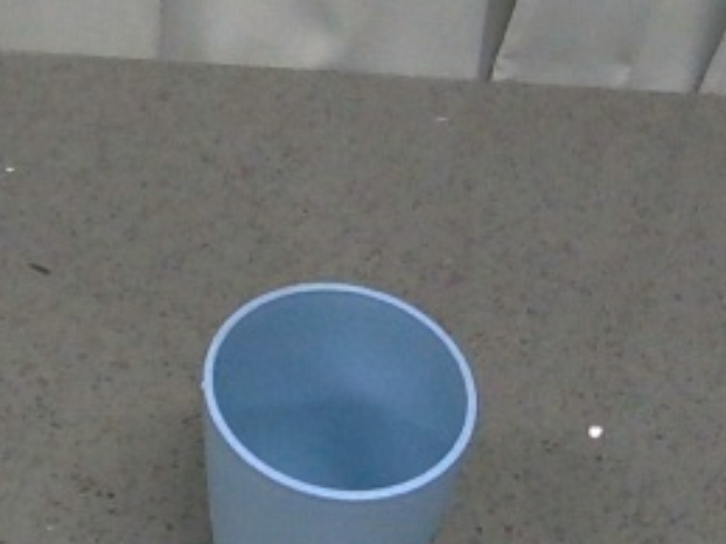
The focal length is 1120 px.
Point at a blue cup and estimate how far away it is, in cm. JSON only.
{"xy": [337, 391], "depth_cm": 37.7}
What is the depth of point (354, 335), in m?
0.363
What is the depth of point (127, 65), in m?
0.663
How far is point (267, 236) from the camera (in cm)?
54.1
